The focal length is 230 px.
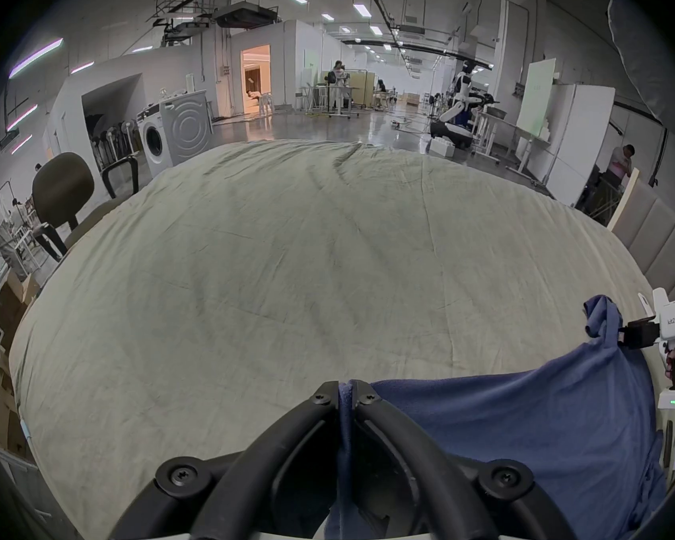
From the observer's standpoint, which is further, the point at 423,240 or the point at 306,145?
the point at 306,145

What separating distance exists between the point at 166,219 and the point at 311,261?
35.2cm

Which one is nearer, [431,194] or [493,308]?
[493,308]

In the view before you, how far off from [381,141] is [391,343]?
3.406m

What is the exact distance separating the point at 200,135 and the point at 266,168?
6.908 ft

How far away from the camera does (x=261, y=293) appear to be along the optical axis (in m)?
0.252

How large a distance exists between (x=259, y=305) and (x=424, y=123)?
5.714 metres

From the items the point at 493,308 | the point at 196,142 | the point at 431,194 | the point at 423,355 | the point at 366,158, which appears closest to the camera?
the point at 423,355

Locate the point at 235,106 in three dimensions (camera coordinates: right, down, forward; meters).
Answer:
(-3.166, -5.078, 5.405)

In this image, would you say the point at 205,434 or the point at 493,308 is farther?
the point at 493,308

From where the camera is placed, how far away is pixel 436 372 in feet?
0.611

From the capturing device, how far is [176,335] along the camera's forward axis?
206 mm

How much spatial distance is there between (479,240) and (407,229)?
5.23 inches

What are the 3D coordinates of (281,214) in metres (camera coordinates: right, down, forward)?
(-0.095, -0.095, 0.373)

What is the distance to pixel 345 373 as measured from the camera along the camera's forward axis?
7.41 inches

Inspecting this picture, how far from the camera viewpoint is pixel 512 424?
0.120 metres

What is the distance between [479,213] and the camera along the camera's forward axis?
417mm

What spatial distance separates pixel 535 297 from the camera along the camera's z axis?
25.3cm

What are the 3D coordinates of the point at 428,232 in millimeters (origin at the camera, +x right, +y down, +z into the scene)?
(149, -63, 349)

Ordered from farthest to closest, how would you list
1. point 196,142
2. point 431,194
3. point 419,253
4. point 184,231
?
point 196,142
point 431,194
point 184,231
point 419,253

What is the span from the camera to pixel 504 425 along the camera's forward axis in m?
0.122

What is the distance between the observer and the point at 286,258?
294 millimetres

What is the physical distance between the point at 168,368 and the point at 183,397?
0.039m
